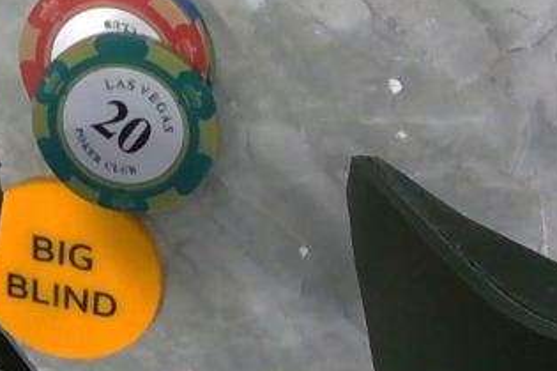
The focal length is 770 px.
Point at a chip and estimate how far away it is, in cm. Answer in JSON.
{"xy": [126, 121], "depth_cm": 15.9}
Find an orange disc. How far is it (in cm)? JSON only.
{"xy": [73, 287], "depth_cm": 18.6}
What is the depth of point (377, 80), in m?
0.159
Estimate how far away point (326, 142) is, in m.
0.166
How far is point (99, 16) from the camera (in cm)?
15.5
